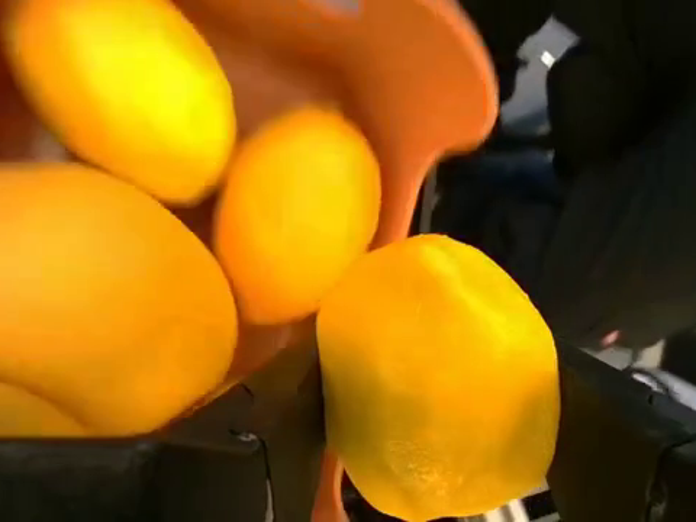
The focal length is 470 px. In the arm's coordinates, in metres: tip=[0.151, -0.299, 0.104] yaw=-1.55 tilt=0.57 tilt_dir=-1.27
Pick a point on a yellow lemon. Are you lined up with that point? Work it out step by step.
Yellow lemon: pixel (440, 380)
Where the gripper would land: (311, 295)
Offset right in the picture ≈ -0.013 m (measured in the arm's xy plane; from this camera angle, the point appears right of the landing spot)
Offset up in the picture ≈ 0.005 m (measured in the arm's xy plane; from this camera angle, the point appears below the landing spot)
Picture right, in the arm's axes = (cos(yaw), sin(yaw)) = (cos(-1.55), sin(-1.55)) = (0.021, -1.000)
Picture up, in the arm's axes = (-sin(yaw), cos(yaw)) = (1.000, 0.021)
Move = offset right × picture right + offset up × picture up = -0.013 × (0.021, -1.000) + 0.005 × (1.000, 0.021) = (0.005, 0.013) m
Target = tip + move = (0.151, -0.299) + (0.005, 0.013) = (0.156, -0.286) m
Distance to move = √(0.005² + 0.013²) = 0.014 m
Lined up (within 0.02 m)? 0.014 < 0.02, so yes
